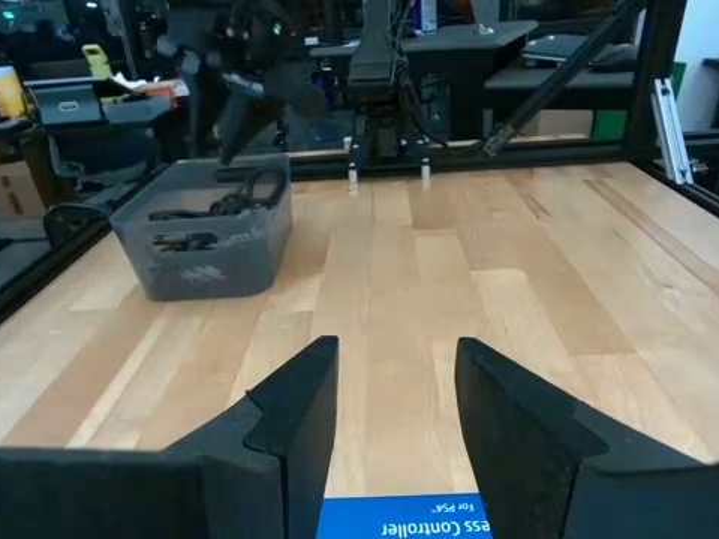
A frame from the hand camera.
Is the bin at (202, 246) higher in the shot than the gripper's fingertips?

Yes.

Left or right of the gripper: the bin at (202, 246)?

Left, I think.

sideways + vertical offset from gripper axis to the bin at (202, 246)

It's 0.148 m left and 0.071 m down in the gripper's frame.

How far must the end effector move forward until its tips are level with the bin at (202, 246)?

Roughly 0.324 m.

